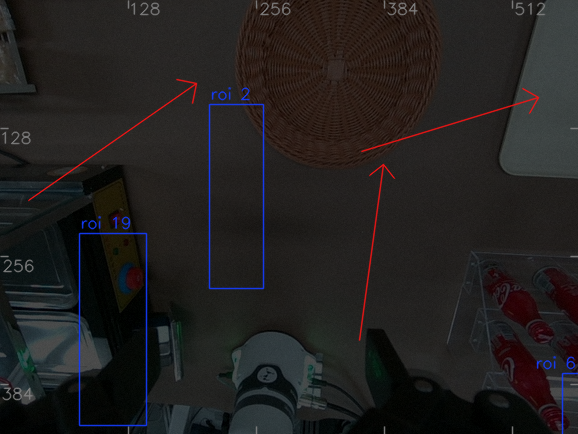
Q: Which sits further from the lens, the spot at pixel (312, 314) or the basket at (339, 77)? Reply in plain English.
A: The spot at pixel (312, 314), by depth.
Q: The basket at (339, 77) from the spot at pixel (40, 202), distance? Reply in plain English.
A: Estimated: 49.3 centimetres.
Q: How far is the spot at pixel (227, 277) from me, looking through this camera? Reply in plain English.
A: The depth is 72.3 centimetres.
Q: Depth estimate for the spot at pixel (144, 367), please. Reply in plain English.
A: Estimated at 13.4 centimetres.
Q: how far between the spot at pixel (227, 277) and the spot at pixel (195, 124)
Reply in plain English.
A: Around 30.8 centimetres.
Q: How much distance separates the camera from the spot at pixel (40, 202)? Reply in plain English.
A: Approximately 52.1 centimetres.
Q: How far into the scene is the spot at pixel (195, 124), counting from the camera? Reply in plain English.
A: The depth is 60.7 centimetres.
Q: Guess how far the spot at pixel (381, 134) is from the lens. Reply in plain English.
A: About 55.5 centimetres from the camera.
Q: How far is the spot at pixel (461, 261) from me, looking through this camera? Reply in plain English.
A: I'd say 66.4 centimetres.
